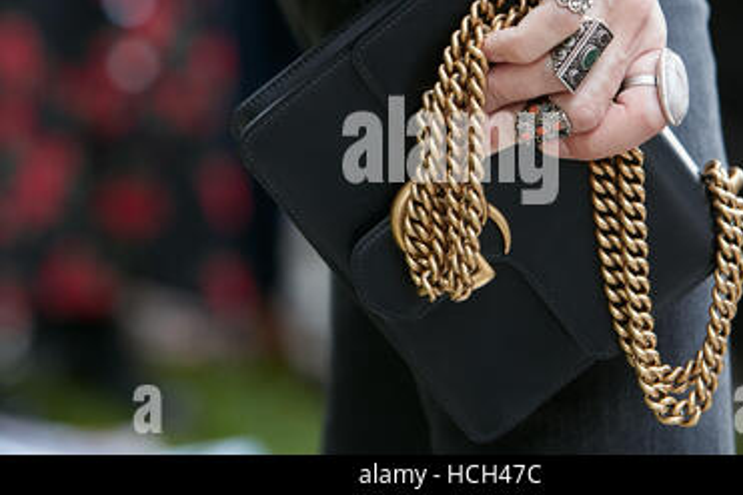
**From the black leather clutch bag at pixel (x=547, y=241), how far is the black enamel ring at pixel (x=579, y=53)?**
about 0.101 meters

**dist the spot at pixel (x=417, y=115) to the silver ring with stone at pixel (x=665, y=85)?**
about 0.118 meters

**Please report the distance between the lens and the spot at pixel (x=489, y=339).**
about 0.874 meters

**Give me the range from the camera to the black enamel ring at pixel (x=579, y=53).**
about 0.811 meters

**Distance of the black leather clutch bag from the lens?**
about 0.859 meters

**How far from the camera would you say the silver ring with stone at pixel (x=665, y=85) is?**
about 0.816 meters

**What depth would a depth sensor at the camera report for the spot at pixel (x=417, y=115)?**
about 0.843 meters

